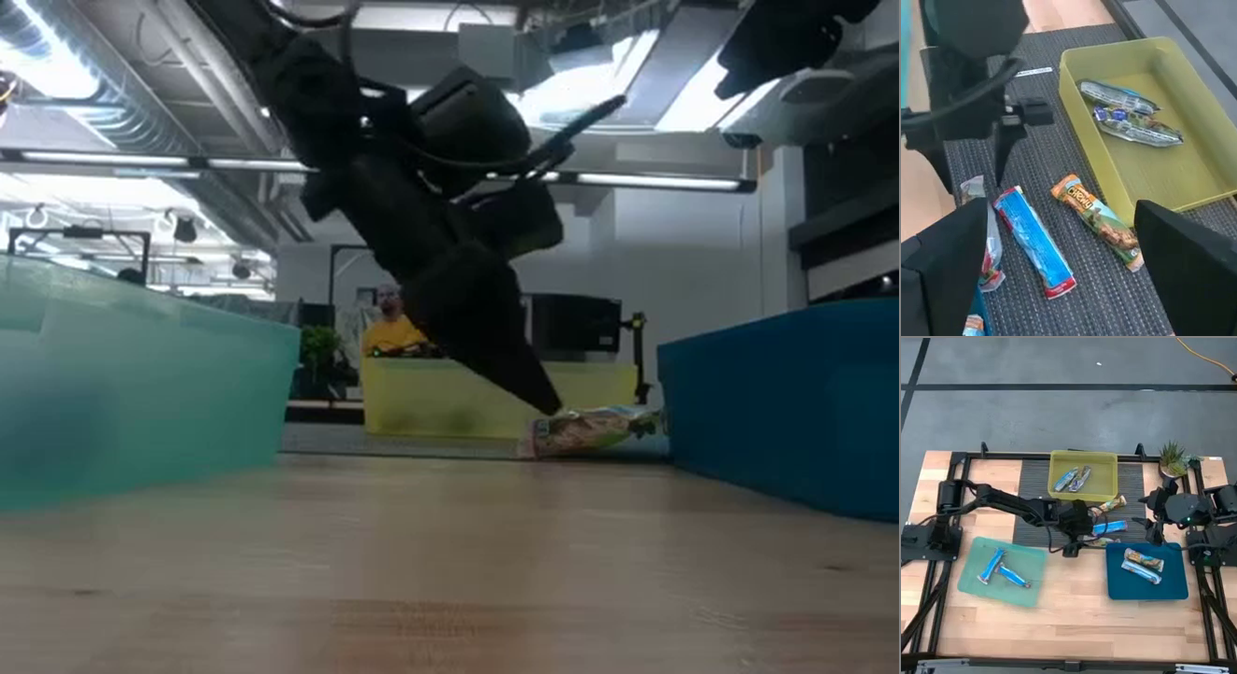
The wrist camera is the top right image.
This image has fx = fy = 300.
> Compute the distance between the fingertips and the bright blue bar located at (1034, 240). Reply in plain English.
The straight-line distance between the gripper tips and the bright blue bar located at (1034, 240) is 23.6 cm.
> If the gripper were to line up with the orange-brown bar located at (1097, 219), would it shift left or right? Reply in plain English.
Aligning the TCP with the orange-brown bar located at (1097, 219) requires a shift to the right.
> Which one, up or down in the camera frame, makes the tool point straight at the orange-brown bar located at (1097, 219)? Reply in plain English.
Per the wrist feed, pointing the jaws at the orange-brown bar located at (1097, 219) needs a move down.
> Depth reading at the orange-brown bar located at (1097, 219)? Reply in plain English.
Along the camera's viewing axis, the orange-brown bar located at (1097, 219) is 35.5 cm out.
